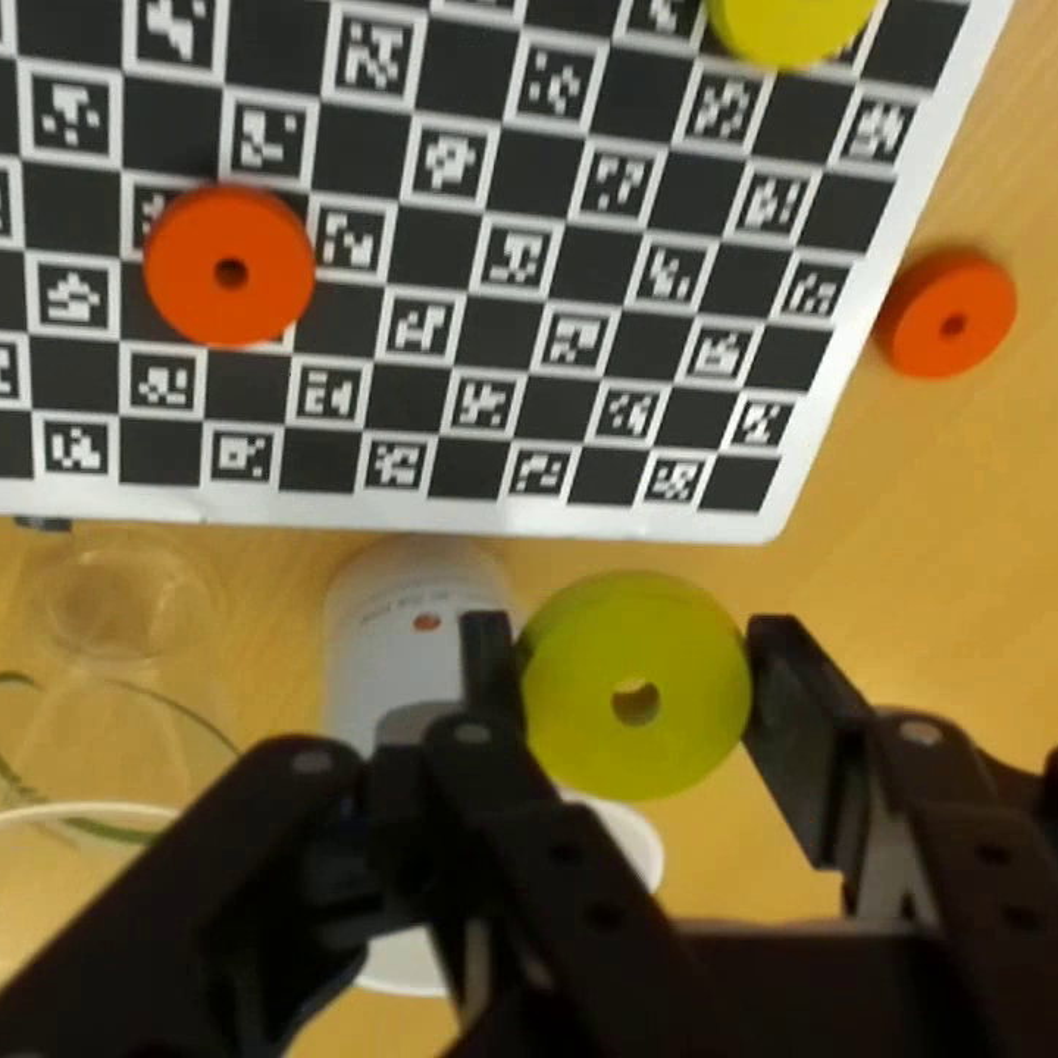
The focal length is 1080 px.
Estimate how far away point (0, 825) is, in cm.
23.2
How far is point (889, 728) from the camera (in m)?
0.128
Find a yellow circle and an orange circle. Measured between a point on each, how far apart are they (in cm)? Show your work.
Yellow circle: pixel (613, 703), depth ≈ 16.1 cm
Orange circle: pixel (228, 244), depth ≈ 22.9 cm
Difference in the image plane ≈ 11.2 cm
Depth difference = 22.9 - 16.1 = 6.8 cm
Total distance = sqrt(difference in the image plane^2 + depth difference^2) = sqrt(11.2^2 + 6.8^2) = 13.1 cm
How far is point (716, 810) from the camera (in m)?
0.445
